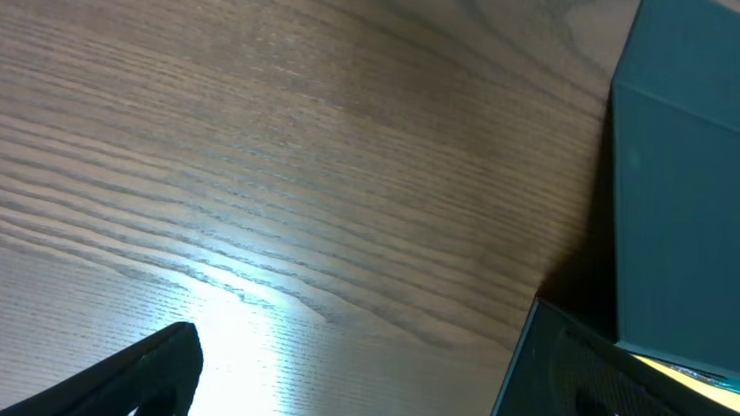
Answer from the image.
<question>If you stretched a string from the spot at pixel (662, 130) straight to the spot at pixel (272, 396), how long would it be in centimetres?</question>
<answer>roughly 33.9 cm</answer>
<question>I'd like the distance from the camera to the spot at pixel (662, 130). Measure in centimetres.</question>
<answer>roughly 27.0 cm</answer>
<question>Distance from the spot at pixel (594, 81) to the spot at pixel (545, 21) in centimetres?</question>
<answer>roughly 5.6 cm</answer>
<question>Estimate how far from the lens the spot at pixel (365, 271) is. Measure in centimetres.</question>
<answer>roughly 26.8 cm</answer>
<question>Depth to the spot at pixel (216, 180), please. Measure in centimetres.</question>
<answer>roughly 24.8 cm</answer>
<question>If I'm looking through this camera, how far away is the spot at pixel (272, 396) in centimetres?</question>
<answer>roughly 27.2 cm</answer>
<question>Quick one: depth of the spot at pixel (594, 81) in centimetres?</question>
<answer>roughly 27.0 cm</answer>
